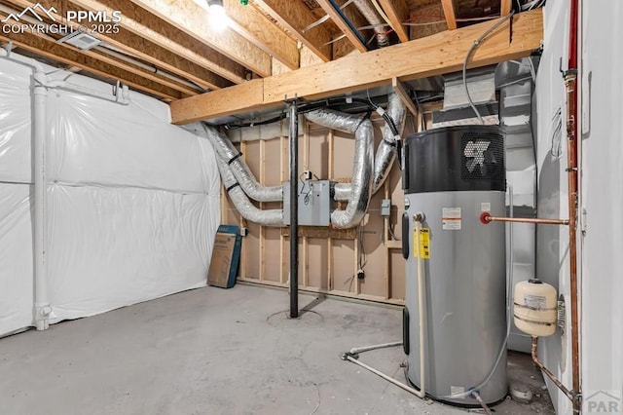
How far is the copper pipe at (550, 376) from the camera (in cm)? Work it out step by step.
Opposite edges: (531, 344), (580, 410)
True size ≈ 36.9 cm
Apparent size = √((580 − 531)² + (410 − 344)²) = 82 px
Focal length ≈ 310 px
Depth = focal length × true size / apparent size = 310 × 36.9 / 82 = 139.5 cm
